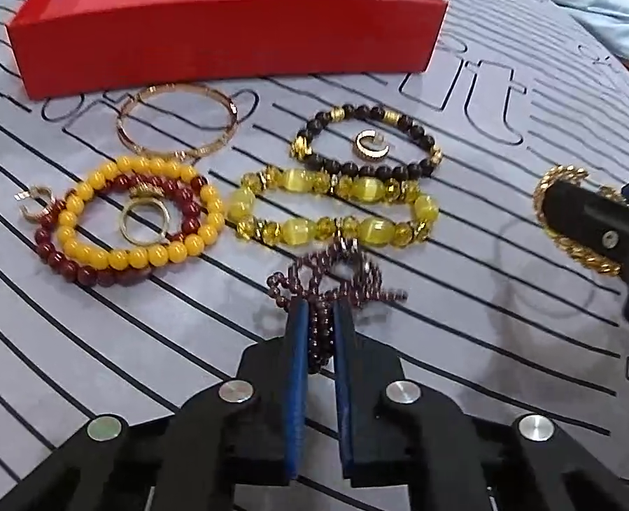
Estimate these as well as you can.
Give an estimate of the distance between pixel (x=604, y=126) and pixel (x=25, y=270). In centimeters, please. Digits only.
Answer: 35.9
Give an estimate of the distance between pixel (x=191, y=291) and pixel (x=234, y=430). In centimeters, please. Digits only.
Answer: 9.0
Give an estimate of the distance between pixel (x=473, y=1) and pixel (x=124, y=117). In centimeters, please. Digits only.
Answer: 33.7
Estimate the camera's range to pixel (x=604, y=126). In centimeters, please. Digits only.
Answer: 25.2
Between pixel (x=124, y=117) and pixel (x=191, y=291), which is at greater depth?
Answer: pixel (x=124, y=117)
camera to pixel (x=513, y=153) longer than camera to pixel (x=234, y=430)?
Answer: yes
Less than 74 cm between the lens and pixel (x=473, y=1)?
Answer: yes
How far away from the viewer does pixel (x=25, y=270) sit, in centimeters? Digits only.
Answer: 14.5
